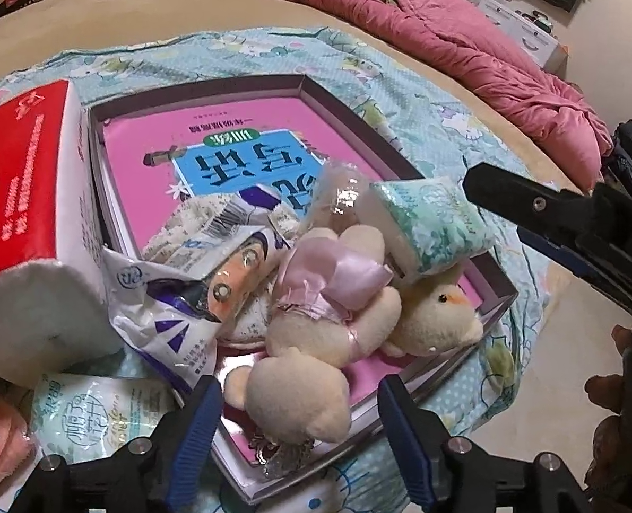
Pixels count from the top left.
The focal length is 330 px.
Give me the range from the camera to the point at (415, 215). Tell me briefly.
Its depth is about 15.1 cm.
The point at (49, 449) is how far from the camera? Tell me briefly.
About 8.8 cm.
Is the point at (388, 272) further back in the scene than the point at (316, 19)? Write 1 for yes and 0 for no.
0
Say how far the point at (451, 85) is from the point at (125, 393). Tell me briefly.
Estimated: 71.4 cm.
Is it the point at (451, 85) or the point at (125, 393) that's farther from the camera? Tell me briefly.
The point at (451, 85) is further away.
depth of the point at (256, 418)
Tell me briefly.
11.9 cm from the camera.
